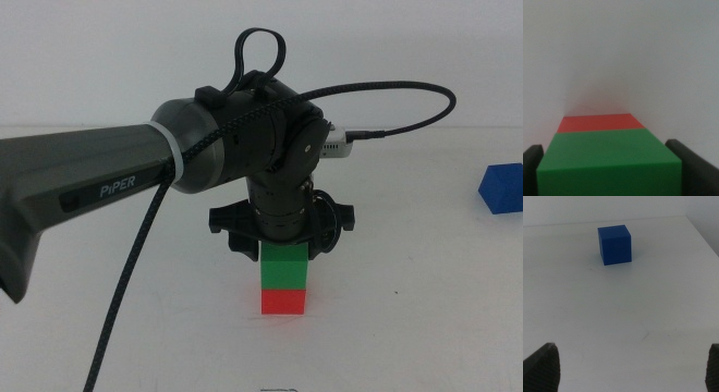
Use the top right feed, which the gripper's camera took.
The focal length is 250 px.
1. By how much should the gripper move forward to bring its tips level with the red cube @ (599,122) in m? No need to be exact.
Roughly 0.04 m
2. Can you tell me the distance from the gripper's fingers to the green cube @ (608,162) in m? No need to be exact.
Roughly 0.03 m
